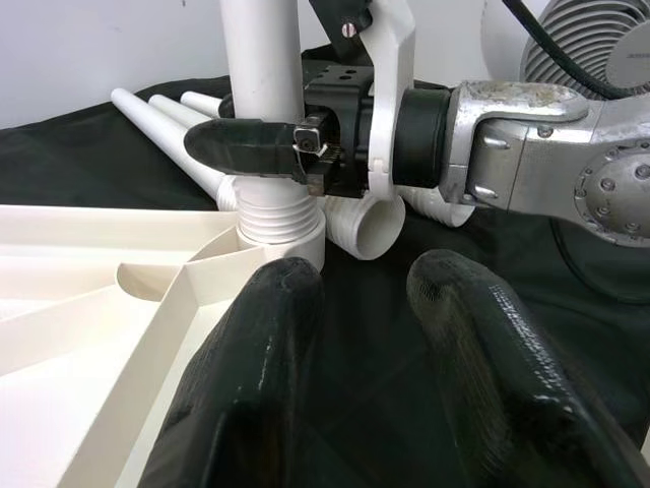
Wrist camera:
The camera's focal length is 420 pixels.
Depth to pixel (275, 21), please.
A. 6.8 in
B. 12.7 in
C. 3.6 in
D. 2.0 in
A
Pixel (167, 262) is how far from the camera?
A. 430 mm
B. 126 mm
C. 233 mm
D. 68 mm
C
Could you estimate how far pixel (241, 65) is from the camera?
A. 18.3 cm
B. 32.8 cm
A
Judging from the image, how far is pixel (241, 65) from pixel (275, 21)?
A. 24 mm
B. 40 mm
A
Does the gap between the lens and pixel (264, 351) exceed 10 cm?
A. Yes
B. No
B
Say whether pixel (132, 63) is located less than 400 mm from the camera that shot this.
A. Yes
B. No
B
